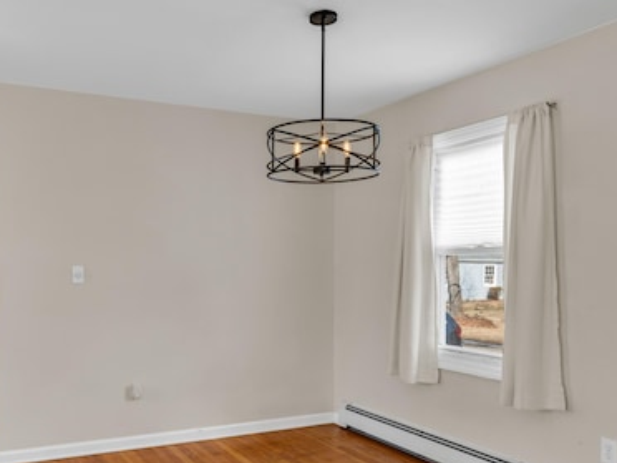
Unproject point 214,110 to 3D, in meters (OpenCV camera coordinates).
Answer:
(-0.72, -0.91, 4.51)

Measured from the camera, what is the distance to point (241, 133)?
462cm

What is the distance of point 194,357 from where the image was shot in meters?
4.29

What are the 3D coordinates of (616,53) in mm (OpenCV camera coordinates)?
(1466, -849, 3187)

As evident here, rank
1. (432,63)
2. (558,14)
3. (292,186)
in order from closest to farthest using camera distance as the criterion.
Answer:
(558,14), (432,63), (292,186)

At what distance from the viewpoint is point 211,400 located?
434 centimetres

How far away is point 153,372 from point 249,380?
0.79m

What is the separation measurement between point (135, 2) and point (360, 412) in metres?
3.32

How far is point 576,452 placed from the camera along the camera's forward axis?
3.20 m

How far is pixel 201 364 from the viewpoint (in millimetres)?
4318

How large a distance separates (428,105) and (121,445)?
315 cm

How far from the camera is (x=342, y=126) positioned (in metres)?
4.96

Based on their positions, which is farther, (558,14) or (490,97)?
(490,97)

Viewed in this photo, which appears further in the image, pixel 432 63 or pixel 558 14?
pixel 432 63

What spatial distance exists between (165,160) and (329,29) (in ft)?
5.56

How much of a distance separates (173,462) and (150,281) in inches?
49.6

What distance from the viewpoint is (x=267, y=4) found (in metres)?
2.79

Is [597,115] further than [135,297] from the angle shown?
No

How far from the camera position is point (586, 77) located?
10.8 ft

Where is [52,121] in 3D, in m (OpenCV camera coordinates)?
(-1.72, -0.74, 3.85)

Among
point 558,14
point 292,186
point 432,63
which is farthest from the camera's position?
point 292,186

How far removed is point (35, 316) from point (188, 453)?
4.60 feet

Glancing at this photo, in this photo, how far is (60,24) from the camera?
287 cm
